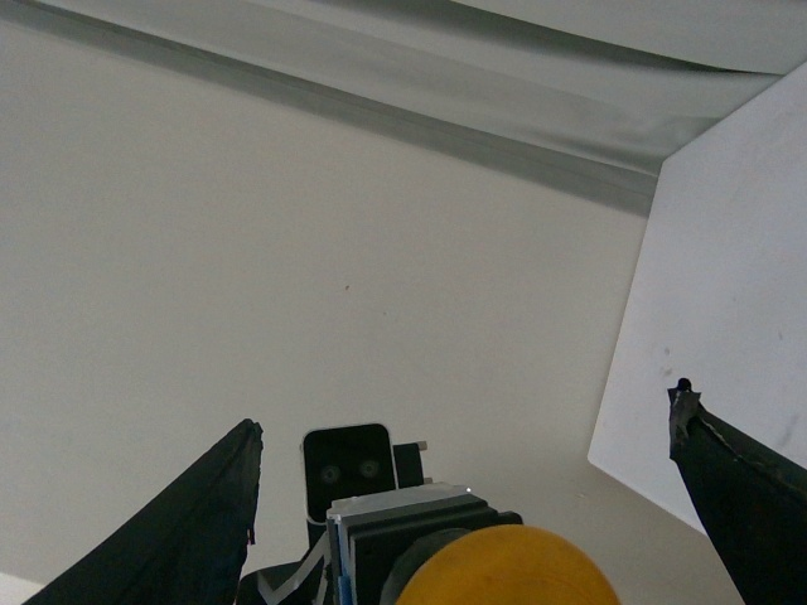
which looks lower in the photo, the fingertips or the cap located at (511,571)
the cap located at (511,571)

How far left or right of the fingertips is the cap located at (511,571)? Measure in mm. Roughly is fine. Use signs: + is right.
7

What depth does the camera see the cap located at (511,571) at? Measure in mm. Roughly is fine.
67

